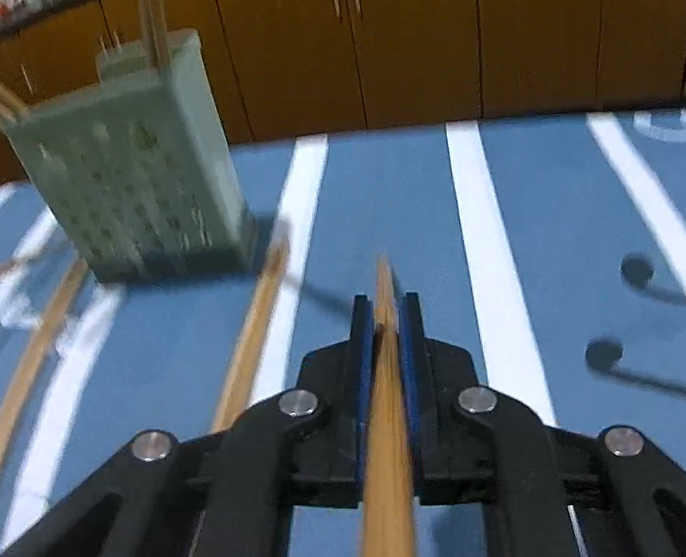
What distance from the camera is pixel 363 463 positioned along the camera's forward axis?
7.8 cm

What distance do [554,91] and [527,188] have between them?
1.299 metres

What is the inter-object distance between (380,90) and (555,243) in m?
1.242

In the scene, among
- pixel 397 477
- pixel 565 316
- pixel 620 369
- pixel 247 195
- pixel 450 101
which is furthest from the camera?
pixel 450 101

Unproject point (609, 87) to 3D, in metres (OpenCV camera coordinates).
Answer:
(0.908, -0.622, 1.328)

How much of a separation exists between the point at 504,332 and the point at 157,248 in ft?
0.725

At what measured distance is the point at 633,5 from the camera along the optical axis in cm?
110.7

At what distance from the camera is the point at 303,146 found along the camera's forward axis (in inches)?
16.14

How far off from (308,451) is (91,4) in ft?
5.181

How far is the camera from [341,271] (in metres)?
0.299

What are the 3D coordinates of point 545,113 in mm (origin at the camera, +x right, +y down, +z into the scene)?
(683, -545, 1425)

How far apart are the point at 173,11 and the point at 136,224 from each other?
1.230 meters

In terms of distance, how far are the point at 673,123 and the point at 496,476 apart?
434 mm

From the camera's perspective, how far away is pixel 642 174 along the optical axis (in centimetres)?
30.9

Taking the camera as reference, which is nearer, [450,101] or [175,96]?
[175,96]

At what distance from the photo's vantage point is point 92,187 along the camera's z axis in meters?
0.261

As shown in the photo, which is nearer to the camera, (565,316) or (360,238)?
(565,316)

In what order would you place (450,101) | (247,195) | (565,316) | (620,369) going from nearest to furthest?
(620,369), (565,316), (247,195), (450,101)

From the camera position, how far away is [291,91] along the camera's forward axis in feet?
4.560

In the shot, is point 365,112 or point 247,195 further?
point 365,112

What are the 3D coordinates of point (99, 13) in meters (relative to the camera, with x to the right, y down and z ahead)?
(-0.788, -0.778, 1.168)

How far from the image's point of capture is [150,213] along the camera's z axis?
0.910 feet

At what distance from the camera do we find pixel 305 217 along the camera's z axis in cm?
34.2
